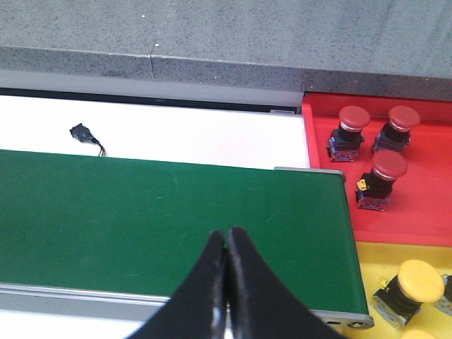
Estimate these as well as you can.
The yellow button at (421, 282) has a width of four centimetres.
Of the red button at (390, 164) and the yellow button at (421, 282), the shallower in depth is the yellow button.
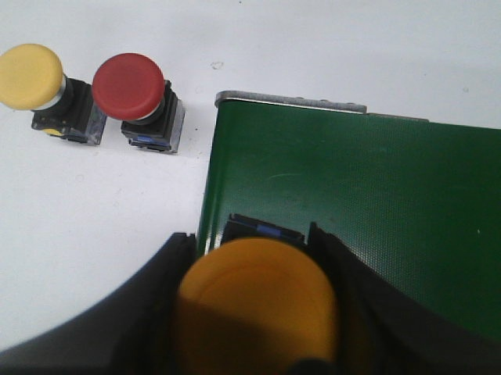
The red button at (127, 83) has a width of four centimetres.
